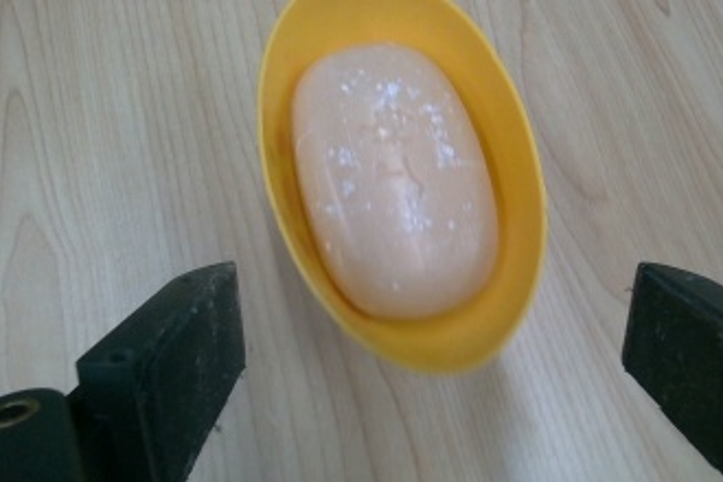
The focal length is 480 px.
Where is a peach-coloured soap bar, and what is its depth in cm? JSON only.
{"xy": [399, 180], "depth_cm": 13.4}
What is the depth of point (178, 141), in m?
0.196
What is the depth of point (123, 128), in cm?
19.8
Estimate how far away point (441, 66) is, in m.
0.156
